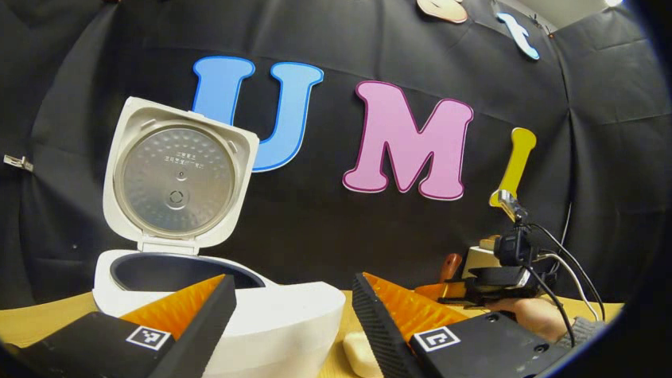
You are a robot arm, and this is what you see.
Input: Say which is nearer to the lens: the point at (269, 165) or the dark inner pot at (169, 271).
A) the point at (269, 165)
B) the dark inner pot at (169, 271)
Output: B
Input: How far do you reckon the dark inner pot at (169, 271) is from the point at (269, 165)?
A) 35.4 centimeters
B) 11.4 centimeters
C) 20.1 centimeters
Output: A
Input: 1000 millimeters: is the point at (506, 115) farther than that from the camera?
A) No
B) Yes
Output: A
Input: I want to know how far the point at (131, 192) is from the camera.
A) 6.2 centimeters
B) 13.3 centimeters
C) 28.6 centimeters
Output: C
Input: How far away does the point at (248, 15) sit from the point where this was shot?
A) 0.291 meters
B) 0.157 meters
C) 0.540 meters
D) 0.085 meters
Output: C
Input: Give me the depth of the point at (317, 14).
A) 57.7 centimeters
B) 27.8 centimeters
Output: A
